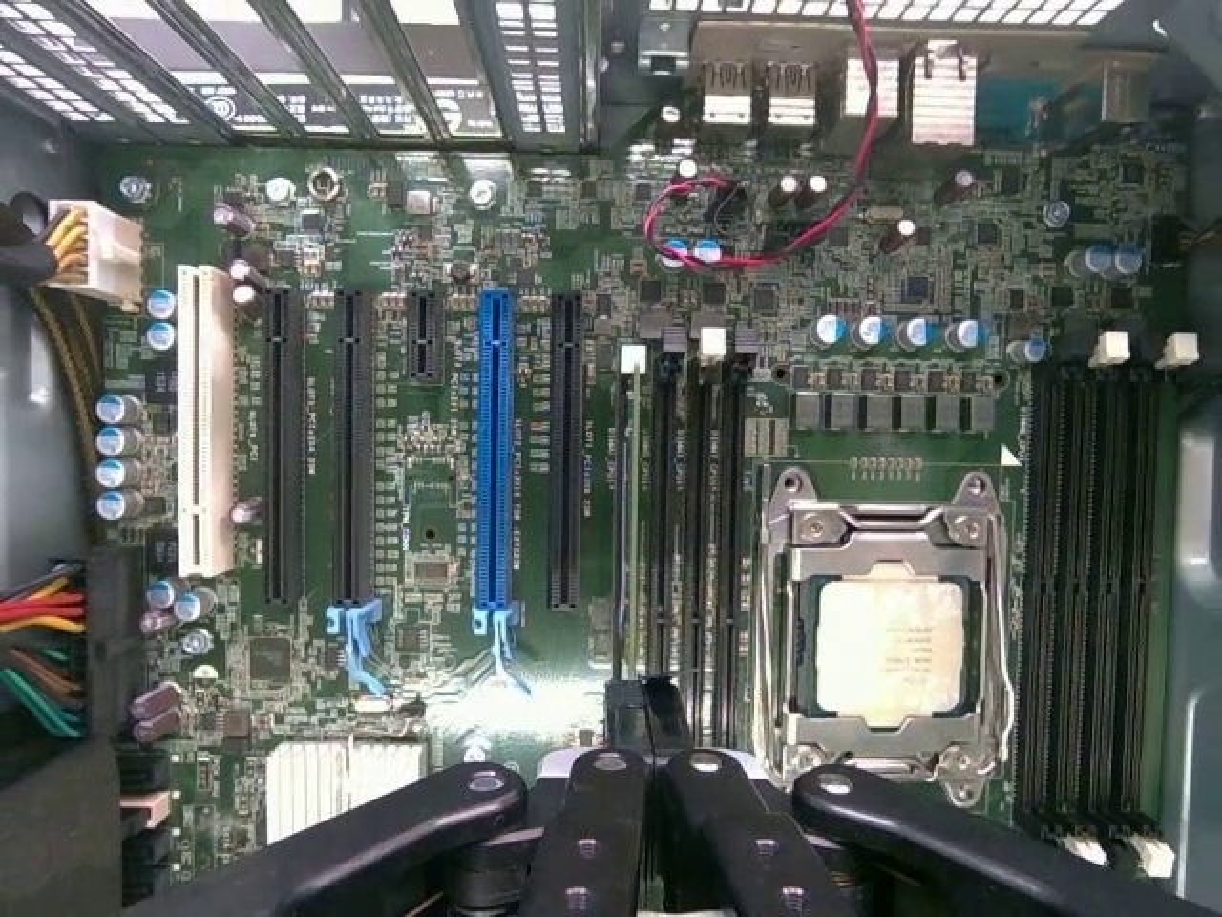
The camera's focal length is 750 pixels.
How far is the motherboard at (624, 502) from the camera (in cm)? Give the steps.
Physical size ~ 31.3 cm
Edges: (109, 513), (1170, 491)
Apparent size = sqrt((1170 - 109)**2 + (513 - 491)**2) = 1061 px
Distance = focal length * physical size / apparent size = 750 * 31.3 / 1061 = 22.1 cm
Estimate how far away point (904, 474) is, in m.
0.22
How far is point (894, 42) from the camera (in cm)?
19.0
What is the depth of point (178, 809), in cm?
22.2
